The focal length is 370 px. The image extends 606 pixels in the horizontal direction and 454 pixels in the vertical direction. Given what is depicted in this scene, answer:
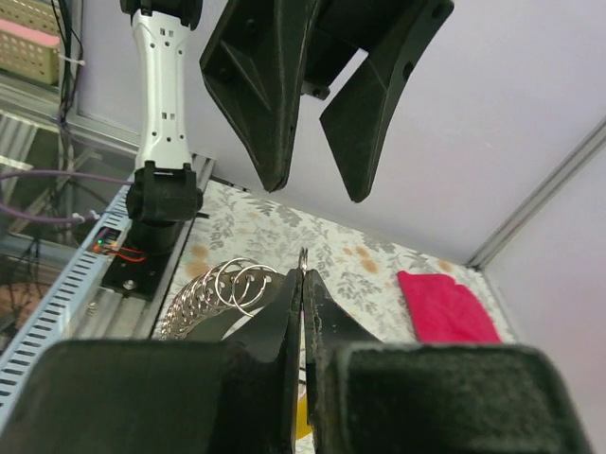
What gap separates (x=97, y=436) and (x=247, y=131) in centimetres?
17.7

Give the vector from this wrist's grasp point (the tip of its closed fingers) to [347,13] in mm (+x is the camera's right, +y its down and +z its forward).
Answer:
(23, -136, 48)

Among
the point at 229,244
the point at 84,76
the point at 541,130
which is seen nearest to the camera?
the point at 229,244

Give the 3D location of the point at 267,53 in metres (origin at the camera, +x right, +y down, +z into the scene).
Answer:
(-0.019, -0.088, 0.183)

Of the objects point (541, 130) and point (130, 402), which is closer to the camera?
point (130, 402)

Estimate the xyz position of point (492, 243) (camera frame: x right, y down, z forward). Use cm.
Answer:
(48.2, 3.2, 95.3)

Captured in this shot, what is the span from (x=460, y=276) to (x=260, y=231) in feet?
1.651

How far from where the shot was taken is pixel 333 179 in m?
0.846

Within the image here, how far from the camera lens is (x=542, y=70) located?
69.9cm

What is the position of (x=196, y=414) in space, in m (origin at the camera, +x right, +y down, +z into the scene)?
(-0.009, 0.015, 0.030)

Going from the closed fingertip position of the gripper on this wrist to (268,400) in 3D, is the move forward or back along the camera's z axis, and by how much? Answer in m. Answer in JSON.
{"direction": "back", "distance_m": 0.099}

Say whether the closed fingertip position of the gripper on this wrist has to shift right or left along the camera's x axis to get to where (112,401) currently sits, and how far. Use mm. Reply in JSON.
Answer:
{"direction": "left", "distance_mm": 16}

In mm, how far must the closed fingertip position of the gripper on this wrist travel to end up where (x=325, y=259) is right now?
574

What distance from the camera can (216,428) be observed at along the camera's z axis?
3.0cm

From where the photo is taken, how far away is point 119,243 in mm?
548

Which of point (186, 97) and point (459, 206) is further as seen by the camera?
point (459, 206)

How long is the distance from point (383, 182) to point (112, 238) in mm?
570

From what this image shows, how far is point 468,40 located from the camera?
2.186 feet

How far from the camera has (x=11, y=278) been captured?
448 mm

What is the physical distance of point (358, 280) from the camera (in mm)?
715

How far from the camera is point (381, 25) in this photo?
21.0cm

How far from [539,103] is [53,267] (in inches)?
35.25

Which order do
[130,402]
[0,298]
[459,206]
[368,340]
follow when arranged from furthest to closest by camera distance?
[459,206] → [0,298] → [368,340] → [130,402]

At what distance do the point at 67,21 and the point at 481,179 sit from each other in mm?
872

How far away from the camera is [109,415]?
0.031m

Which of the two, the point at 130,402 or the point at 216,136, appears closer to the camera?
the point at 130,402

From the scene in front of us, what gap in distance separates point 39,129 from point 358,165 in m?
0.711
